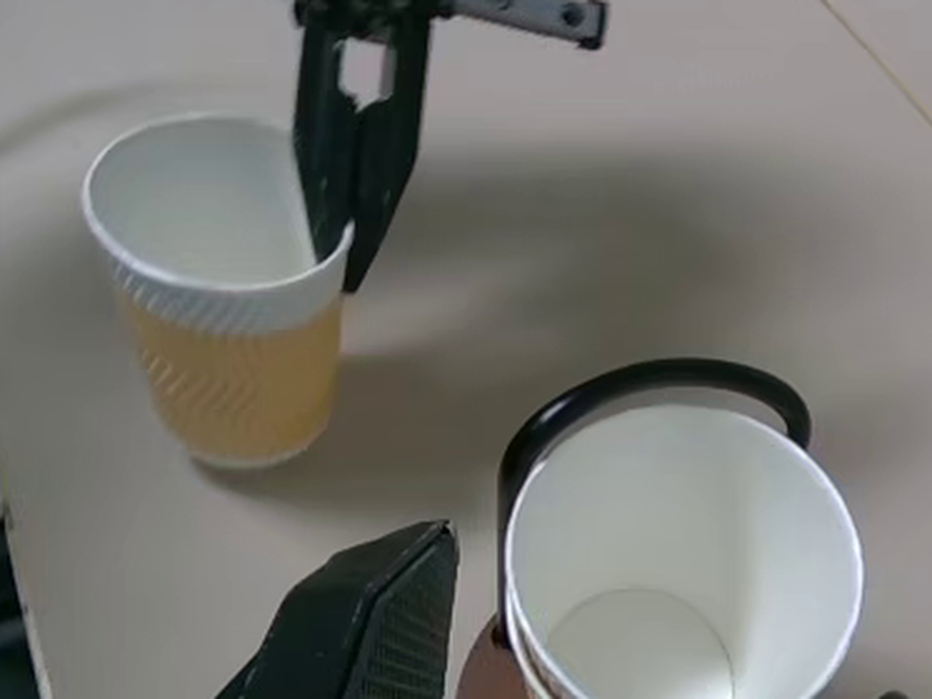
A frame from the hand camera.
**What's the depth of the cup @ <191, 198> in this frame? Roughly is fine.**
28 centimeters

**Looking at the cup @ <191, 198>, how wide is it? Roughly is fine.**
6 centimeters

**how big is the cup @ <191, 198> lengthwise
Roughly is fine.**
10 centimeters

